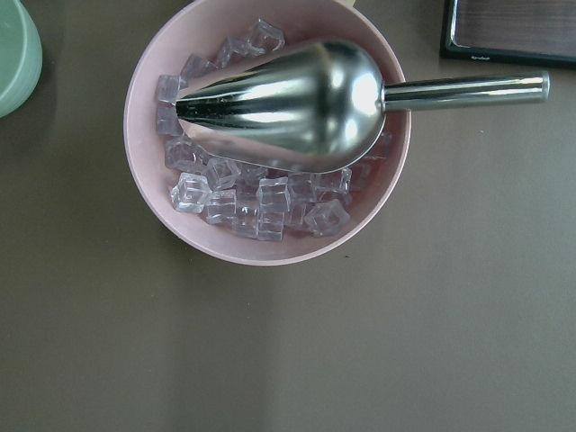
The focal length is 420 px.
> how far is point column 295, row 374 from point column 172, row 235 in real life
about 16.9 centimeters
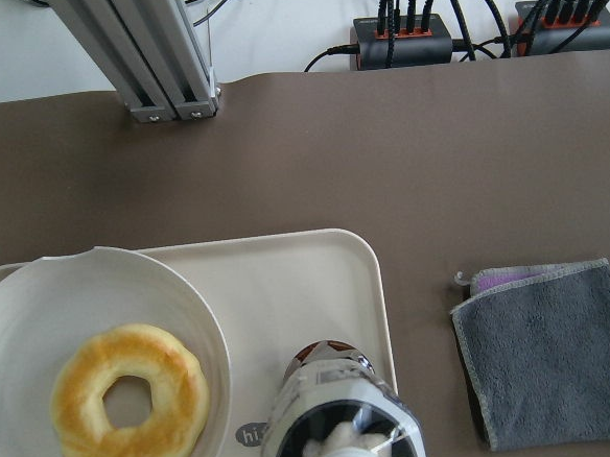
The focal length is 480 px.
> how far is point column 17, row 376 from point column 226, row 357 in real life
about 15.7 centimeters
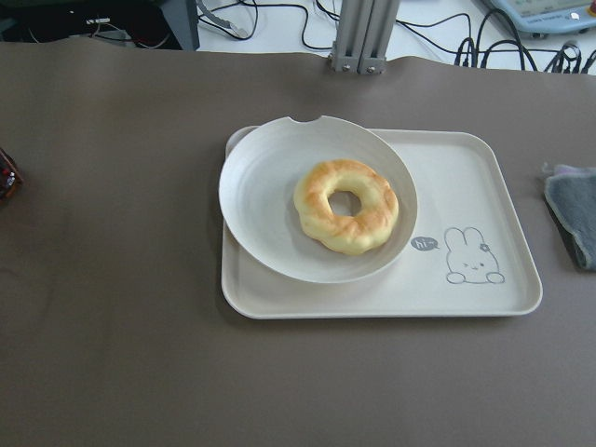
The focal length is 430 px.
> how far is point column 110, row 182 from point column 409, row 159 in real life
about 32.7 centimeters
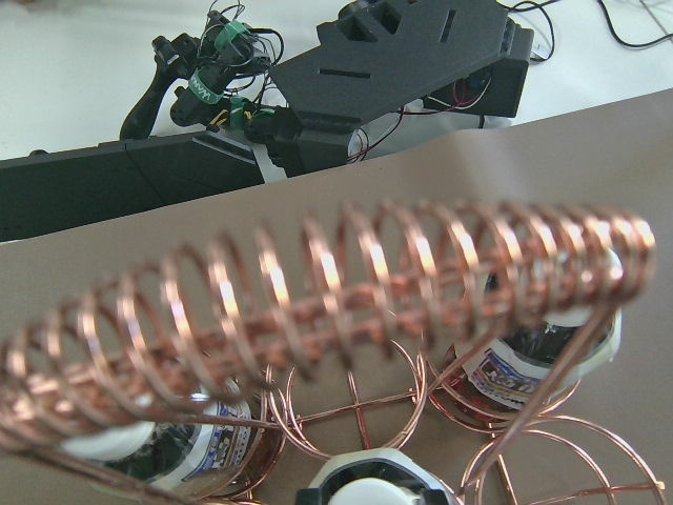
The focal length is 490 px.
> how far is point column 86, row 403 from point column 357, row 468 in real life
about 14.3 centimeters
